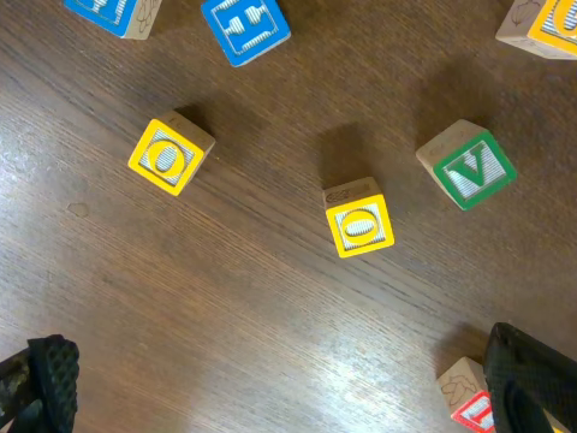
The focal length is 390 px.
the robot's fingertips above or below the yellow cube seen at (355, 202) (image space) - below
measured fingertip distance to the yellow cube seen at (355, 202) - 12.0 cm
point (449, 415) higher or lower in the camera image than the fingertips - lower
